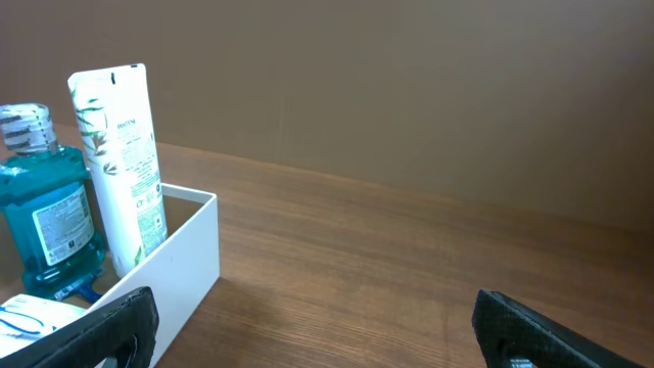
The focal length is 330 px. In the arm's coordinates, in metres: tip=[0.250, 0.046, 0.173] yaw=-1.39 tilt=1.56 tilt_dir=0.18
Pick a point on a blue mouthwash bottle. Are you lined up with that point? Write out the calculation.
Blue mouthwash bottle: pixel (44, 202)
Spot straight below the gripper: below the picture
Gap right in the picture ≈ -0.222 m
Gap up in the picture ≈ 0.163 m
Picture right, in the arm's axes = (cos(yaw), sin(yaw)) = (cos(-1.39), sin(-1.39)) = (0.180, -0.984)
Picture up, in the arm's axes = (-sin(yaw), cos(yaw)) = (0.984, 0.180)
Move = gap right × picture right + gap up × picture up = -0.222 × (0.180, -0.984) + 0.163 × (0.984, 0.180) = (0.120, 0.248) m
Target = tip + move = (0.250, 0.046) + (0.120, 0.248) = (0.370, 0.294) m
Length of the move = √(0.120² + 0.248²) = 0.276 m
Lined up (within 0.02 m)? 0.276 ≥ 0.02, so no
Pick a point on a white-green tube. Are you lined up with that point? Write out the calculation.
White-green tube: pixel (107, 90)
Spot straight below the gripper: below the picture
Gap right in the picture ≈ -0.159 m
Gap up in the picture ≈ 0.168 m
Picture right, in the arm's axes = (cos(yaw), sin(yaw)) = (cos(-1.39), sin(-1.39)) = (0.180, -0.984)
Picture up, in the arm's axes = (-sin(yaw), cos(yaw)) = (0.984, 0.180)
Move = gap right × picture right + gap up × picture up = -0.159 × (0.180, -0.984) + 0.168 × (0.984, 0.180) = (0.137, 0.187) m
Target = tip + move = (0.250, 0.046) + (0.137, 0.187) = (0.387, 0.233) m
Length of the move = √(0.137² + 0.187²) = 0.232 m
Lined up (within 0.02 m)? 0.232 ≥ 0.02, so no
